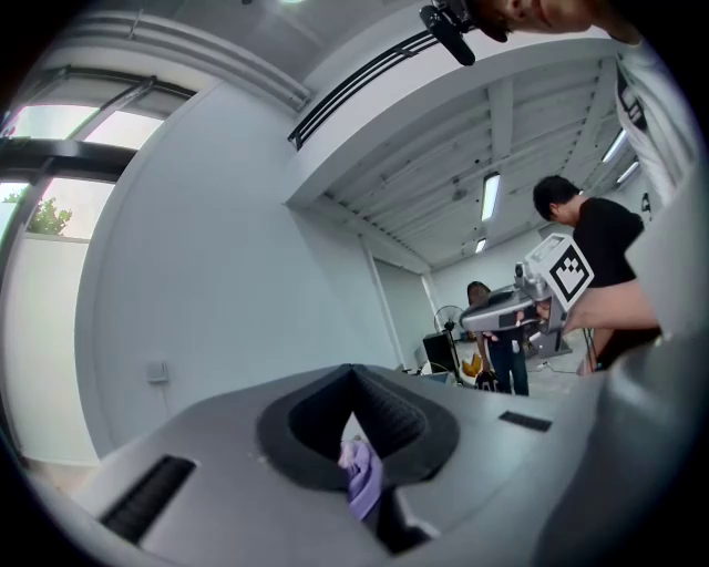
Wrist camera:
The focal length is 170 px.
the spot at (339, 329) z distance from camera: 1.25 metres
viewer distance to the spot at (258, 338): 0.77 metres
the spot at (434, 171) or the spot at (238, 191) farther away: The spot at (434, 171)
range to the spot at (447, 301): 4.68 metres
the spot at (423, 243) camera depth: 3.39 metres
